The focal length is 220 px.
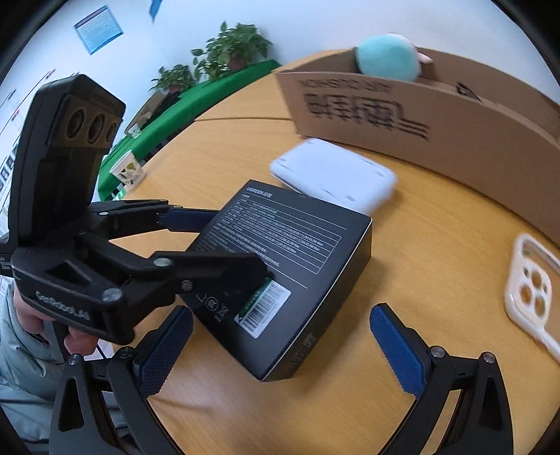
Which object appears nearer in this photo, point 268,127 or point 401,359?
point 401,359

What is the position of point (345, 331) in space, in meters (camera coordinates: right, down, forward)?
(0.039, 0.053, 0.118)

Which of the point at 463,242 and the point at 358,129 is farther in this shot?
the point at 358,129

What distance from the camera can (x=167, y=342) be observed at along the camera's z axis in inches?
2.96

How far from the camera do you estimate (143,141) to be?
0.74 metres

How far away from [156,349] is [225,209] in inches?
4.32

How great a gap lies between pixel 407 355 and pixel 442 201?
138 millimetres

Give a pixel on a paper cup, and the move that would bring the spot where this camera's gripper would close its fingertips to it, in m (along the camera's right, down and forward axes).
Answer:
(127, 171), offset (-0.343, -0.199, 0.246)

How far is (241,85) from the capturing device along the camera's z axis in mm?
923

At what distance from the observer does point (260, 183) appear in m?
0.15

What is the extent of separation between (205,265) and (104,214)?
0.09m

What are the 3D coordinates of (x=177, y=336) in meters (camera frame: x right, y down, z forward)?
(-0.047, 0.042, 0.084)

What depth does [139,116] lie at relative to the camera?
99.0 cm

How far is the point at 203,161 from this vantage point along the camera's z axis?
315mm

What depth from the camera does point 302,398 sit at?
0.339 ft

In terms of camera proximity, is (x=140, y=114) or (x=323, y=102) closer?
(x=323, y=102)

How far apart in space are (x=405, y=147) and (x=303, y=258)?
0.16 m

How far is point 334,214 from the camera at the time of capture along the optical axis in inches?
4.65
